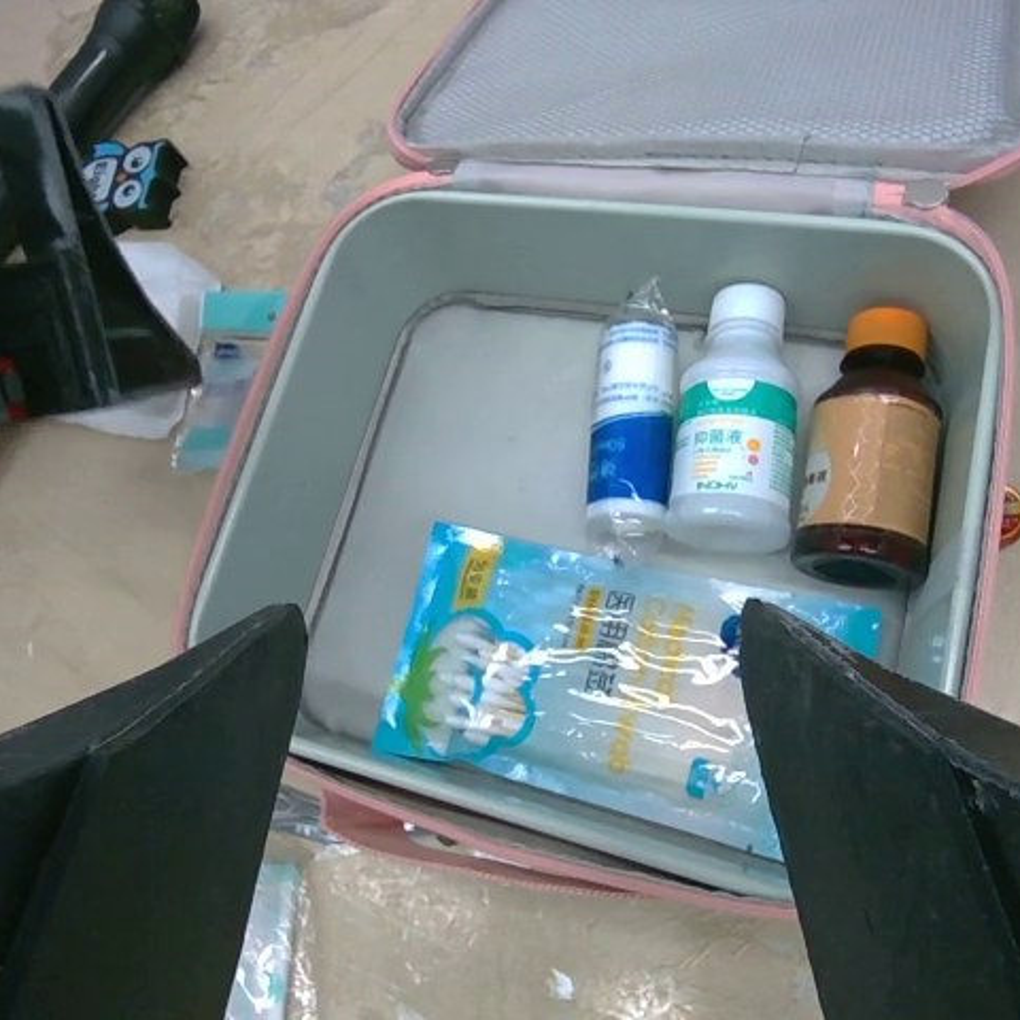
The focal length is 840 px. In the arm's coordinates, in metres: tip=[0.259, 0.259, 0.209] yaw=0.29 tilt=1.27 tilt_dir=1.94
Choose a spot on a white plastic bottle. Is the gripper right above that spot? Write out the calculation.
White plastic bottle: pixel (736, 404)
Spot straight below the gripper: (647, 743)
Gap right in the image ≈ 0.044 m
Gap up in the image ≈ 0.111 m
Image right, in the arm's axes = (cos(yaw), sin(yaw)) = (cos(0.29), sin(0.29)) = (0.958, 0.286)
Image up, in the arm's axes = (-sin(yaw), cos(yaw)) = (-0.286, 0.958)
Move = gap right × image right + gap up × image up = 0.044 × (0.958, 0.286) + 0.111 × (-0.286, 0.958) = (0.010, 0.119) m
Target = tip + move = (0.259, 0.259) + (0.010, 0.119) = (0.269, 0.378) m
Length of the move = √(0.010² + 0.119²) = 0.119 m
Lined up (within 0.02 m)? 0.119 ≥ 0.02, so no
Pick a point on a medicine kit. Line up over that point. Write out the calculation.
Medicine kit: pixel (596, 147)
Spot straight below the gripper: (647, 743)
Gap right in the image ≈ 0.004 m
Gap up in the image ≈ 0.208 m
Image right, in the arm's axes = (cos(yaw), sin(yaw)) = (cos(0.29), sin(0.29)) = (0.958, 0.286)
Image up, in the arm's axes = (-sin(yaw), cos(yaw)) = (-0.286, 0.958)
Move = gap right × image right + gap up × image up = 0.004 × (0.958, 0.286) + 0.208 × (-0.286, 0.958) = (-0.056, 0.200) m
Target = tip + move = (0.259, 0.259) + (-0.056, 0.200) = (0.203, 0.459) m
Length of the move = √((-0.056)² + 0.200²) = 0.208 m
Lined up before moving (within 0.02 m)? 0.208 ≥ 0.02, so no
